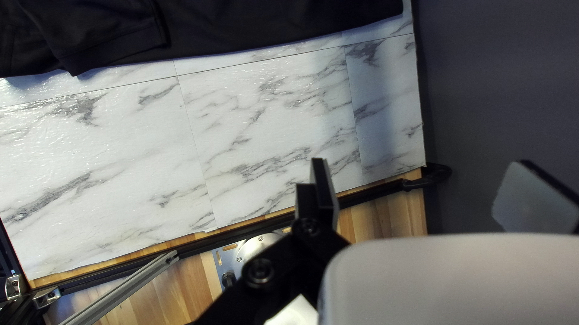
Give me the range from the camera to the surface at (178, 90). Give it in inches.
About 20.6 in.
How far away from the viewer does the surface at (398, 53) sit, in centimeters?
About 62.4 cm.
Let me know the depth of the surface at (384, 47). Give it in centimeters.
About 61.3 cm.
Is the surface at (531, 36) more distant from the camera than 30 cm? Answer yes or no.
Yes.
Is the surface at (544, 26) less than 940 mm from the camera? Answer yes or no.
Yes.
